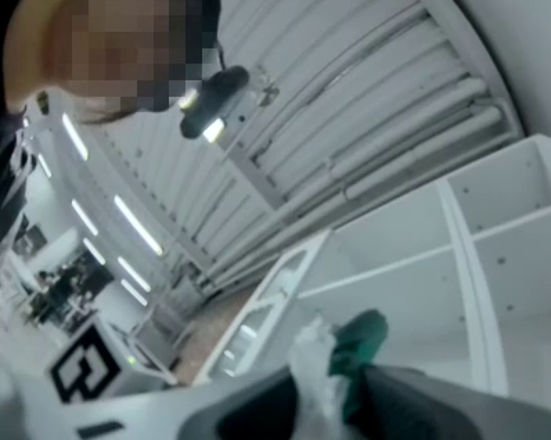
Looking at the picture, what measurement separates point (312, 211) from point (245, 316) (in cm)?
101.3

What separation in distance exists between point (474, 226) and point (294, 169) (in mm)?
1533

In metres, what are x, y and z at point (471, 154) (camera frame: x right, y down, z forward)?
(0.946, -0.395, 0.773)

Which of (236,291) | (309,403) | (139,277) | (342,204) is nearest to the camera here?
(309,403)

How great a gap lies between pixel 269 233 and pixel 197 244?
1.909 m

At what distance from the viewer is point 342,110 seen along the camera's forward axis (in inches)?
55.33

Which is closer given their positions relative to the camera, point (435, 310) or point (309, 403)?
point (309, 403)

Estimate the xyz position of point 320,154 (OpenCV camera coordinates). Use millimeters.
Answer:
(339, -530, 1646)

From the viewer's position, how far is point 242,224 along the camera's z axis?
251.8 cm

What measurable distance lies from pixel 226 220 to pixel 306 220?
4.548 ft

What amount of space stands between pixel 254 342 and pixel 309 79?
1.642 metres

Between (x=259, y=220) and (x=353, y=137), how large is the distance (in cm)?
130.3

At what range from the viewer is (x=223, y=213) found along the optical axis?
8.568 feet

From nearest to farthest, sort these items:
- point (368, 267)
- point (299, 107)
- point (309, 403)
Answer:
point (309, 403), point (368, 267), point (299, 107)

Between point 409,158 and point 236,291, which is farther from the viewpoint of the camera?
point 236,291

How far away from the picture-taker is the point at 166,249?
3646 millimetres

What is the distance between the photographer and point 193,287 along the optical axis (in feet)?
11.195

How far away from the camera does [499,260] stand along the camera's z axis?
0.658 feet

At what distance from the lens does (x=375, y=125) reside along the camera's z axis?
132.1 cm

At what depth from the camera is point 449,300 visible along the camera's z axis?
0.279 meters

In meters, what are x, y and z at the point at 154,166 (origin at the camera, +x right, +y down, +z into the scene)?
(-1.689, -0.774, 2.897)

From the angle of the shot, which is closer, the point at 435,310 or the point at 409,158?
the point at 435,310

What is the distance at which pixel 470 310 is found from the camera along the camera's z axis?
0.150 metres
